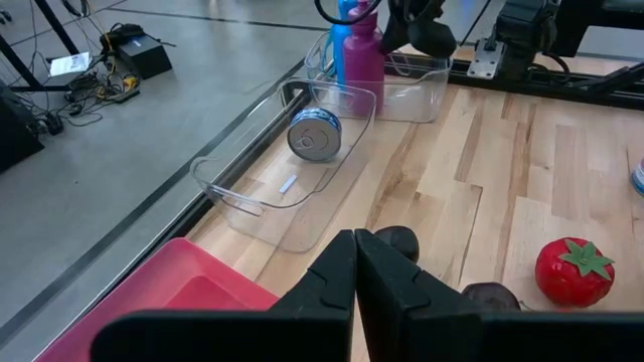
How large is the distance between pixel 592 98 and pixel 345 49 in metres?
0.459

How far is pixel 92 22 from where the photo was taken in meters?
3.431

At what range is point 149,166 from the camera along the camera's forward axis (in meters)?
1.969

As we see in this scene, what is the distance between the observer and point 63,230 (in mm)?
1666

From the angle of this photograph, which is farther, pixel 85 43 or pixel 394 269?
pixel 85 43

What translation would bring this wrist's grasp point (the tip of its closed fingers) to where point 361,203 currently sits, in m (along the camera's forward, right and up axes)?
(0.368, 0.044, -0.010)

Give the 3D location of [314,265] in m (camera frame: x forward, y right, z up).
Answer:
(0.076, -0.002, -0.019)

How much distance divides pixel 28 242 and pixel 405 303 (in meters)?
2.202

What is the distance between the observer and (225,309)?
37.3 cm

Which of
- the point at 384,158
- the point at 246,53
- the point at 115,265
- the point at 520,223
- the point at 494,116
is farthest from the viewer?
the point at 246,53

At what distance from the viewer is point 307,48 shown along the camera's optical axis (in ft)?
9.511

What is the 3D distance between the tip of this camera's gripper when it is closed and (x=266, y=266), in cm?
33.2

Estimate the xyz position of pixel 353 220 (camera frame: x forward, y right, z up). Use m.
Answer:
(0.456, 0.040, -0.051)

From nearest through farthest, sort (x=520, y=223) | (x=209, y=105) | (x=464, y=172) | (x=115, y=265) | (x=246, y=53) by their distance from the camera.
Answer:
(x=520, y=223)
(x=464, y=172)
(x=115, y=265)
(x=209, y=105)
(x=246, y=53)

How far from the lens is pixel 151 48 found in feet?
8.897

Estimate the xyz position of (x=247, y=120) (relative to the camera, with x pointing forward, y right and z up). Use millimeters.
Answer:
(2202, -526, 431)

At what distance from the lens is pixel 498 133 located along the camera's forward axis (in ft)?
1.830

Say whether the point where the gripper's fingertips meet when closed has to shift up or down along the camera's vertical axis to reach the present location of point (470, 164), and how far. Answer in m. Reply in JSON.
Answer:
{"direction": "up", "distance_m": 0.050}

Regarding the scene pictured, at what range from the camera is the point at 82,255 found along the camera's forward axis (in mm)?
1536

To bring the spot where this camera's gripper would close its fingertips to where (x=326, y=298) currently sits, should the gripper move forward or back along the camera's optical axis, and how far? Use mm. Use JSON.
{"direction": "back", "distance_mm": 48}

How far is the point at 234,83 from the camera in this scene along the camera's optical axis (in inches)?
101.61

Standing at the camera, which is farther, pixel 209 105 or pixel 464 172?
pixel 209 105

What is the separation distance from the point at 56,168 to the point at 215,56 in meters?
1.581

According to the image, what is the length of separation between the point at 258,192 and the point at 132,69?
9.571 feet

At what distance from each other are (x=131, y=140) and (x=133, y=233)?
0.869 m

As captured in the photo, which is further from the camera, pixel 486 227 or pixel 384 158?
pixel 384 158

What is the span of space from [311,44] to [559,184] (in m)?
2.838
